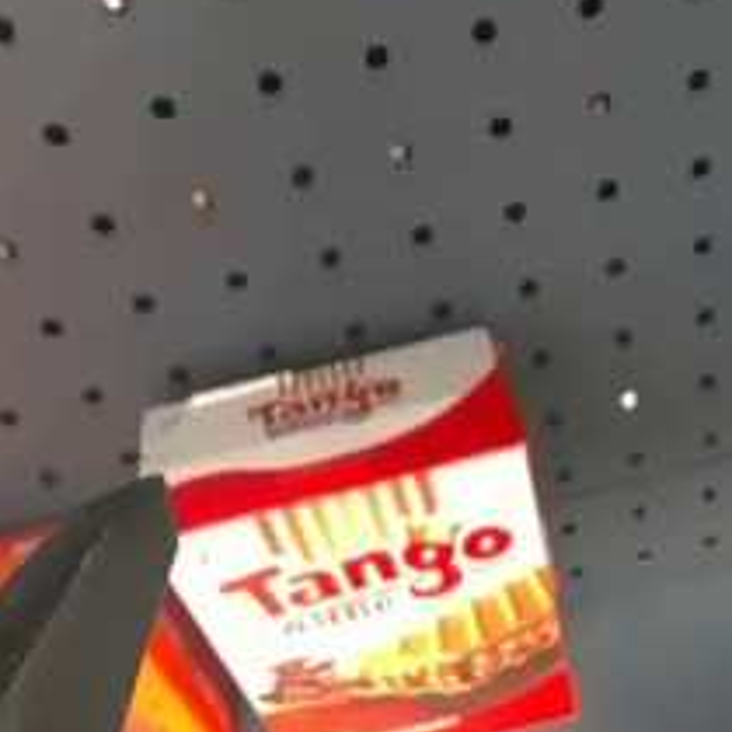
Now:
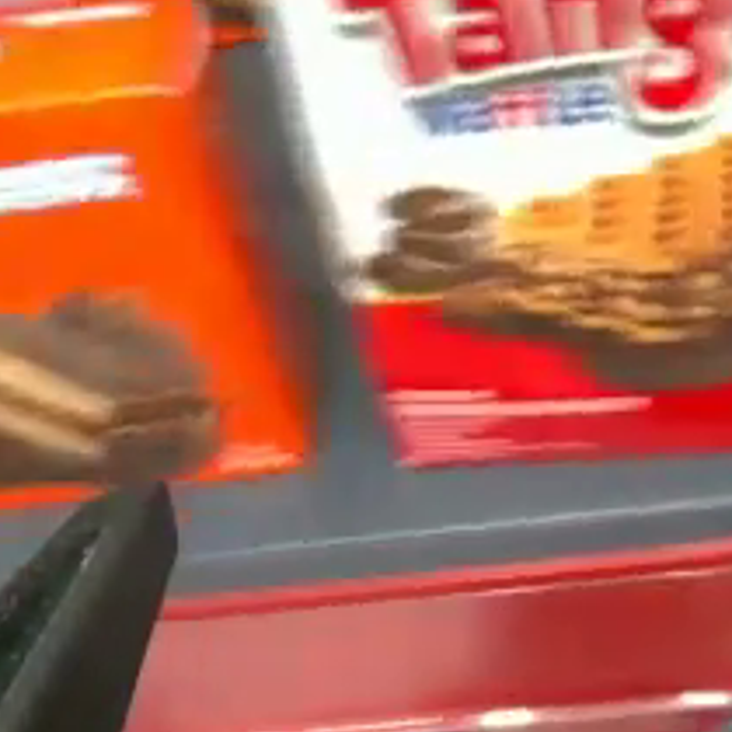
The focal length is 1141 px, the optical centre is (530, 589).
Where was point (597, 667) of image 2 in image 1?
out of view
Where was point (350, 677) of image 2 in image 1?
out of view
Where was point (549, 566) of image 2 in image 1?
out of view
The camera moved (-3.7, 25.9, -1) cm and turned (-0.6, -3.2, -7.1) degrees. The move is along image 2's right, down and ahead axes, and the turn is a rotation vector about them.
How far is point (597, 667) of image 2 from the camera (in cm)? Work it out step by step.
Match in image 1: out of view, so can't triangulate
Depth by eye ≈ 26.9 cm
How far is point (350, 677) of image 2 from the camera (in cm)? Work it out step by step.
Match in image 1: out of view, so can't triangulate
Depth by eye ≈ 27.0 cm
